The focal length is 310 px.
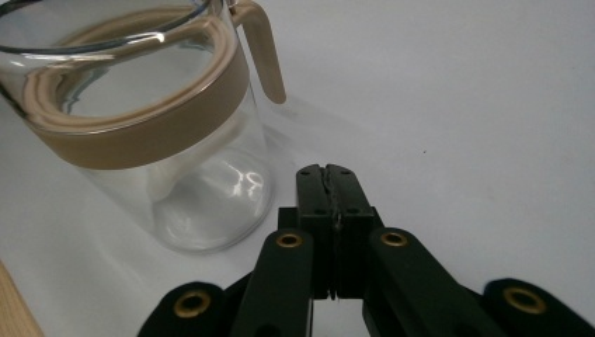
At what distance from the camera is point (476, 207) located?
0.529ft

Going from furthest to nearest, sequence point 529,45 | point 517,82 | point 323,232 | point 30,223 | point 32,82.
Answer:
point 529,45 → point 517,82 → point 30,223 → point 32,82 → point 323,232

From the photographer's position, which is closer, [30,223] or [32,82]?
[32,82]

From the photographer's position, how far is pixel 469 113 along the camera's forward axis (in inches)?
7.99

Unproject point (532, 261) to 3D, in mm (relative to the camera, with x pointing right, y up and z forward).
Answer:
(110, -44, 141)

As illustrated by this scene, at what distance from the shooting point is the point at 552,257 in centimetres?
14.2

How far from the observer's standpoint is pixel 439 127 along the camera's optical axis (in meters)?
0.198

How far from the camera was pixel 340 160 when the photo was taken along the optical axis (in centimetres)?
18.8

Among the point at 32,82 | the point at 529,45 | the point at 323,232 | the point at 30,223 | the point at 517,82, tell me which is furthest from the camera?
the point at 529,45

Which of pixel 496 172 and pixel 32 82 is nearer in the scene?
pixel 32 82

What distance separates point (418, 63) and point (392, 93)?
0.043m

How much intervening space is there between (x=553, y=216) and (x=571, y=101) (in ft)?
0.322

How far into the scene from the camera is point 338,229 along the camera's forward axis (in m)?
0.077

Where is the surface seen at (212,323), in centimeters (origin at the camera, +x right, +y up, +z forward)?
(-1.4, -2.6, 5.1)

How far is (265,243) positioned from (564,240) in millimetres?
157

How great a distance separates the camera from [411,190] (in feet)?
0.562

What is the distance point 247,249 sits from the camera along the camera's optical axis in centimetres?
15.9

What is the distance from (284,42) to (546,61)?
20.8cm

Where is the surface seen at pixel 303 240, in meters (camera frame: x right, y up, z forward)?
(0.002, -0.017, 0.070)

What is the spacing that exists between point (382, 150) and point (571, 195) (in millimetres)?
100

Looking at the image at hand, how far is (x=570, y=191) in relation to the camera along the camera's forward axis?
16.1cm

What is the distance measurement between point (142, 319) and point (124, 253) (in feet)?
0.128
